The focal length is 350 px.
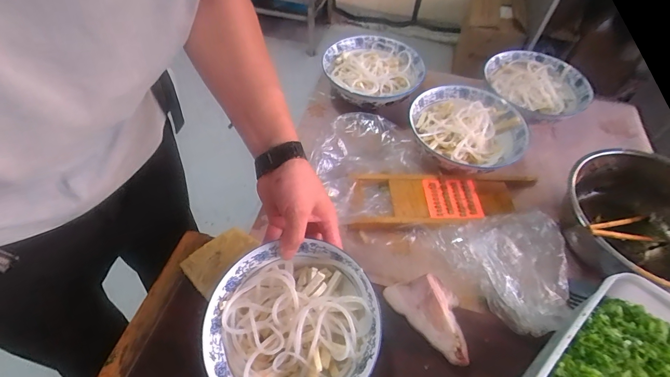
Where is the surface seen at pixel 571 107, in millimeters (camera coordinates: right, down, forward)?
(541, -185, 803)

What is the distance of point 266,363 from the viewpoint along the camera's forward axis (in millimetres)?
388

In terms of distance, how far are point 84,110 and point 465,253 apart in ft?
1.63

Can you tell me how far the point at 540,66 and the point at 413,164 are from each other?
467mm

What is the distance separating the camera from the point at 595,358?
0.38 metres

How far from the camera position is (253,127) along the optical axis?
1.378ft

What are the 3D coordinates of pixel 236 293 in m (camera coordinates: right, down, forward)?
(-0.115, 0.122, 0.409)

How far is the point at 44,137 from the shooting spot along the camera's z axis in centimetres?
29.6

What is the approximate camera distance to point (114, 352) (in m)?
0.43

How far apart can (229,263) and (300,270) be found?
0.349 feet

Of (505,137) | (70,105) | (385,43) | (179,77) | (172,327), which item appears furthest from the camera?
(385,43)

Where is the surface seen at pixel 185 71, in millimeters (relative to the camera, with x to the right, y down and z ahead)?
(-252, -198, 594)

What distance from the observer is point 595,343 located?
392mm

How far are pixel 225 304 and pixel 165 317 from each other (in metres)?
0.12

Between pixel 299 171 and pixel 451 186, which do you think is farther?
pixel 451 186

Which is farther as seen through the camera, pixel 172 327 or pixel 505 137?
pixel 505 137

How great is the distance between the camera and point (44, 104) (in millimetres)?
269

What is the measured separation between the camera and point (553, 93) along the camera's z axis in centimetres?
85.0

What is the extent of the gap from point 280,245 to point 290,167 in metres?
0.10

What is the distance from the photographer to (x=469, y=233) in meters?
0.52

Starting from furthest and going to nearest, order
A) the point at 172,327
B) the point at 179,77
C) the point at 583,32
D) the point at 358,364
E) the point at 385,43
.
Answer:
the point at 583,32
the point at 385,43
the point at 179,77
the point at 172,327
the point at 358,364

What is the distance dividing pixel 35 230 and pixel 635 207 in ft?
3.17

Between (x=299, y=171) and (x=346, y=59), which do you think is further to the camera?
(x=346, y=59)
